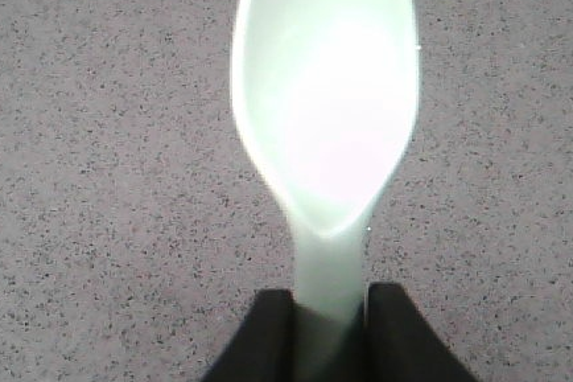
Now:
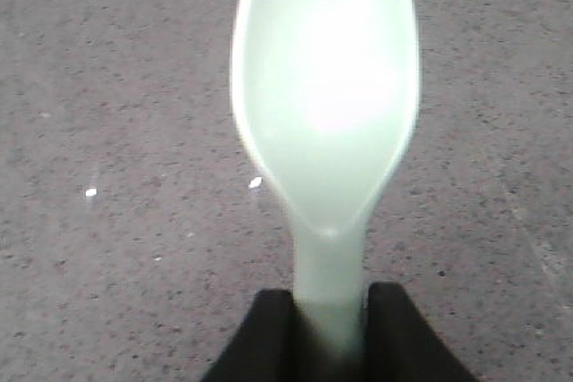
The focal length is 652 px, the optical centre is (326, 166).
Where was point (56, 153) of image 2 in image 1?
[526, 89]
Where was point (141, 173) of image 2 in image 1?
out of view
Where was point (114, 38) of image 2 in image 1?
out of view
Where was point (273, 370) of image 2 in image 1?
on the gripper
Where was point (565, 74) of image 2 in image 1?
out of view
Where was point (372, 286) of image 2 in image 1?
on the gripper
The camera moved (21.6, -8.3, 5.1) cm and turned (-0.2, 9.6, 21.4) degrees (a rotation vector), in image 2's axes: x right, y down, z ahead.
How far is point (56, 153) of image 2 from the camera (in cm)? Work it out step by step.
Match in image 1: (526, 89)
Lens distortion: small
Without the rotation = (526, 89) rotated by (0.2, -9.6, -21.4) degrees = (373, 43)
Disparity in x = 373 − 56 = 317 px
Pixels from centre = 373 − 326 = 47 px
Depth = (focal length × move right − pixels from centre × move ahead) / disparity = (652 × 21.6 − 47 × 5.1) / 317 = (14083.2 − 239.7) / 317 = 13843.5 / 317 = 43.7 cm
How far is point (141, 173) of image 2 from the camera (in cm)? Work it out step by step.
Match in image 1: out of view, so can't triangulate
Depth ≈ 43.5 cm
